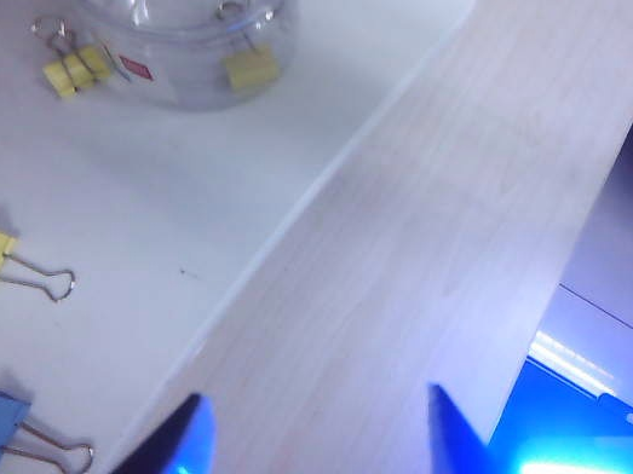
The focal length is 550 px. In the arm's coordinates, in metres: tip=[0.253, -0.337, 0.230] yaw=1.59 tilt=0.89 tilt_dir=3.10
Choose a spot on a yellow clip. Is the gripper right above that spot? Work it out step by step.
Yellow clip: at (253, 68)
Going straight down, the gripper lands at: (318, 407)
Error right in the picture ≈ -0.040 m
Error up in the picture ≈ 0.148 m
Picture right, in the arm's axes = (cos(yaw), sin(yaw)) = (cos(1.59), sin(1.59)) = (-0.019, 1.000)
Picture up, in the arm's axes = (-sin(yaw), cos(yaw)) = (-1.000, -0.019)
Move = error right · picture right + error up · picture up = -0.040 · (-0.019, 1.000) + 0.148 · (-1.000, -0.019) = (-0.147, -0.043) m
New position = tip + move = (0.253, -0.337) + (-0.147, -0.043) = (0.106, -0.380) m
Length of the move = √((-0.147)² + (-0.043)²) = 0.153 m
Lined up (within 0.02 m)? 0.153 ≥ 0.02, so no
